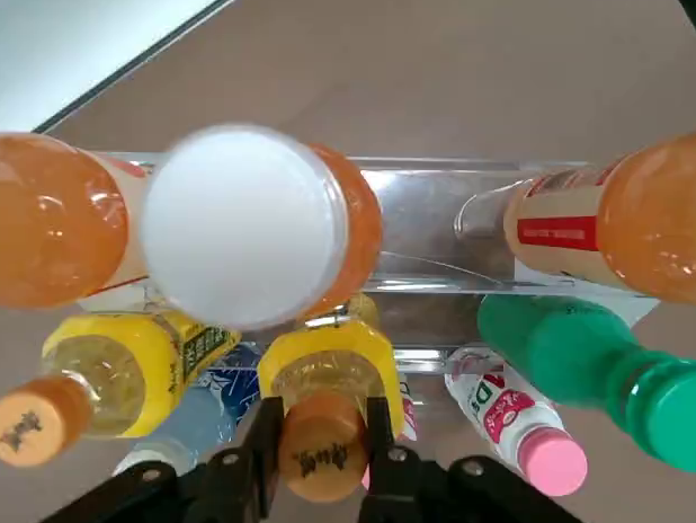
[request] In this photo, does the yellow drink at column 333, row 363 lie less than 410 mm from the point the shot was taken from?
[reply] Yes
[request] What's the straight distance from point column 519, row 19 over to the yellow drink at column 333, row 363 (millimeters)?
[reply] 441
[request] Seen from the camera, which is farther off, point column 335, row 161 or point column 635, row 36?
[reply] point column 635, row 36
[request] For my depth test, please say which of point column 518, row 143 and point column 202, row 204 is the farther object.
[reply] point column 518, row 143
[request] Tell me how far into the scene point column 348, row 198 sits, measured from the camera. Use millimeters.
[reply] 125
[request] Compute the norm of the vector from point column 348, row 198 to point column 74, row 30. Use millimeters.
[reply] 484
[request] Point column 519, row 19 — depth (millimeters)?
[reply] 447
